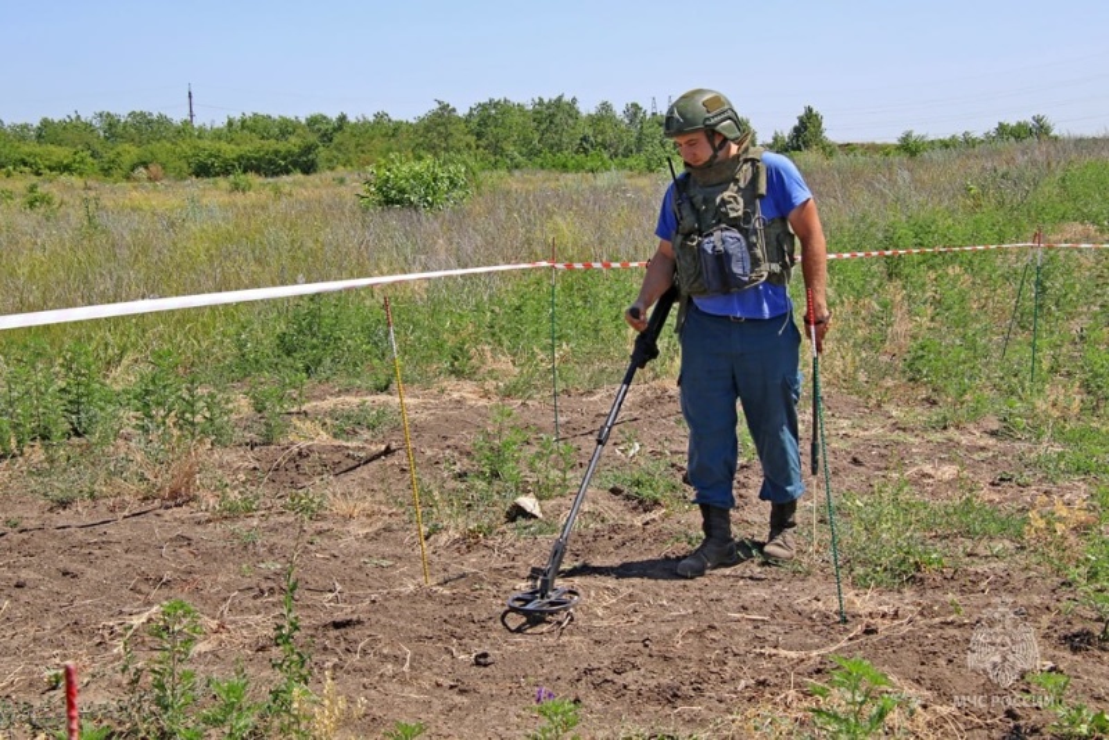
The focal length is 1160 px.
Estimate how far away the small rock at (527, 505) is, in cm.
594.9
